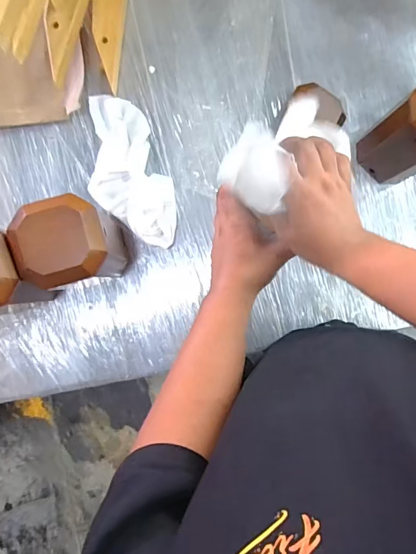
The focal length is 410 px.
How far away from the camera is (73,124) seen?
0.65m

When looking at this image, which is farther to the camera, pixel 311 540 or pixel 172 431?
pixel 172 431

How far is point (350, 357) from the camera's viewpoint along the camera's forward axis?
0.36 metres

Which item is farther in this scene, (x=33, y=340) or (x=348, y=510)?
(x=33, y=340)

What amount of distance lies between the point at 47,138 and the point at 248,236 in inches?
14.83

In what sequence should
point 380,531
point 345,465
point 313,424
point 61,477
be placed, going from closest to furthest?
point 380,531
point 345,465
point 313,424
point 61,477

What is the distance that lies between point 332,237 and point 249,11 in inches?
18.41

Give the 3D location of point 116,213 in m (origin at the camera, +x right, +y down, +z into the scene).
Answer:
(-0.141, -0.101, 0.649)

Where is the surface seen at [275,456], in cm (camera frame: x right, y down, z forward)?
(4.8, 12.6, 28.8)

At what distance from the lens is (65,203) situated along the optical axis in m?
0.47

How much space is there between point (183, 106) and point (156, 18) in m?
0.15

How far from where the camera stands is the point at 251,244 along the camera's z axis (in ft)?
1.59

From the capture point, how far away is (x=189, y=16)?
0.66 metres

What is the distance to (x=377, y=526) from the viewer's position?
7.83 inches

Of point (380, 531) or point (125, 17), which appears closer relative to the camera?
point (380, 531)

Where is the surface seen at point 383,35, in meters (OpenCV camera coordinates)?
(0.307, -0.422, 0.681)

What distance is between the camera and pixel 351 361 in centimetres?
35.6

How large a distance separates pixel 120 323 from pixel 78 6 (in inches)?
18.54

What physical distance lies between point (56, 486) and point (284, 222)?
1.39 m

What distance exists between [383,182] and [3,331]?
65.2cm

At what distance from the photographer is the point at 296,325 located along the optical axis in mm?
668

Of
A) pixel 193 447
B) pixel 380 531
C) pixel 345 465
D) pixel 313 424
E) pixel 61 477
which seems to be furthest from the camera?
pixel 61 477

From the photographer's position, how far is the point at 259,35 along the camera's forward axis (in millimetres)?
667
